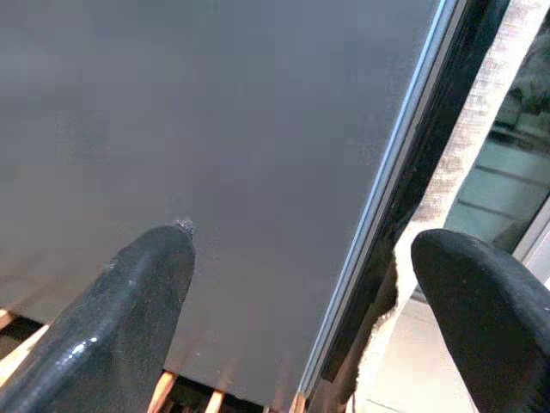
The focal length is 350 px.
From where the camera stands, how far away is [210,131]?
0.611 ft

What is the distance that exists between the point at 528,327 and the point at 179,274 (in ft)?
0.236

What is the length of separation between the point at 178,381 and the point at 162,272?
0.245 metres

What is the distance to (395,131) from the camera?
16.9 cm

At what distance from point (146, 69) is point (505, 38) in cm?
17.0

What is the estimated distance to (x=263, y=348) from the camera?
0.244 metres

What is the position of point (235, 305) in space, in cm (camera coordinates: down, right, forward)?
(6.8, -2.8, 23.3)

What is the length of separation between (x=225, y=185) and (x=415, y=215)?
0.347ft

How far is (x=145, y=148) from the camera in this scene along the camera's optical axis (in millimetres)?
198

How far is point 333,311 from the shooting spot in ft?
0.728

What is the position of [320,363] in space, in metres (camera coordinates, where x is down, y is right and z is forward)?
(0.111, 0.030, 0.244)

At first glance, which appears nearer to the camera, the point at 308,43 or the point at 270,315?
the point at 308,43

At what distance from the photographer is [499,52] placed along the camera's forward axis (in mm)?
154

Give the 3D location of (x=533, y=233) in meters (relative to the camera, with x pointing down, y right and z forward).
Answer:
(0.099, 0.878, 1.185)

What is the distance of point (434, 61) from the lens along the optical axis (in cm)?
15.7

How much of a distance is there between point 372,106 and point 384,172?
0.113ft

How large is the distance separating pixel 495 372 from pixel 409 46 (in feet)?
0.444

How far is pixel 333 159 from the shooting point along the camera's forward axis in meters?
0.180

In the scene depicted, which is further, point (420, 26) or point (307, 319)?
point (307, 319)

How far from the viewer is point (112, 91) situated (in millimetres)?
189
